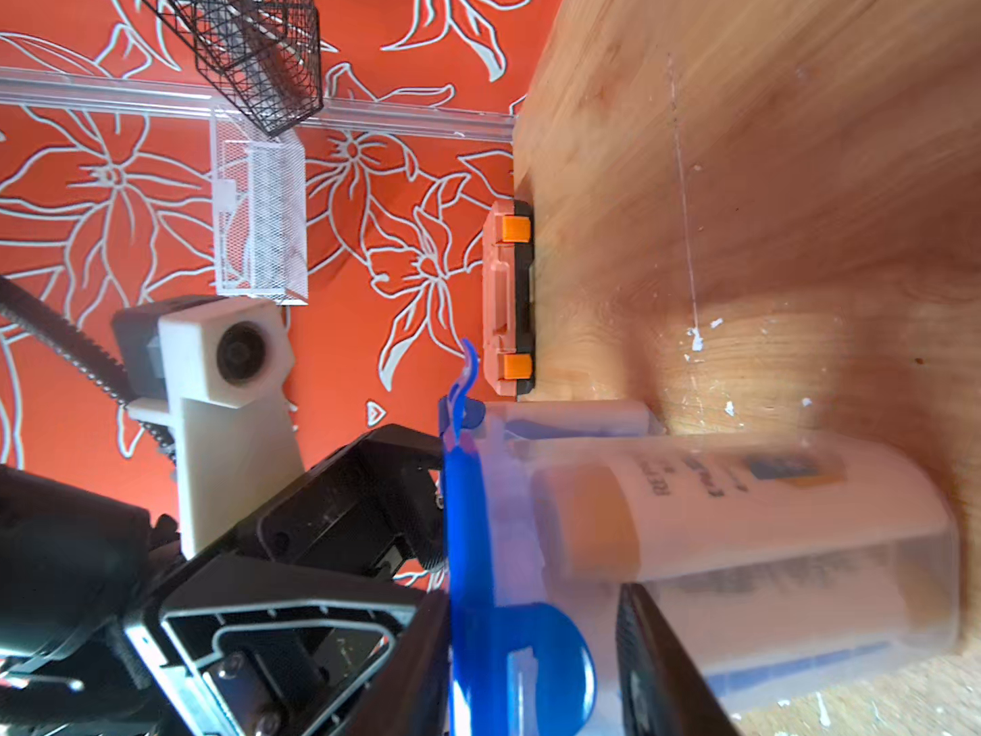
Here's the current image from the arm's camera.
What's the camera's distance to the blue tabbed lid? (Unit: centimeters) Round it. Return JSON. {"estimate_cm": 9}
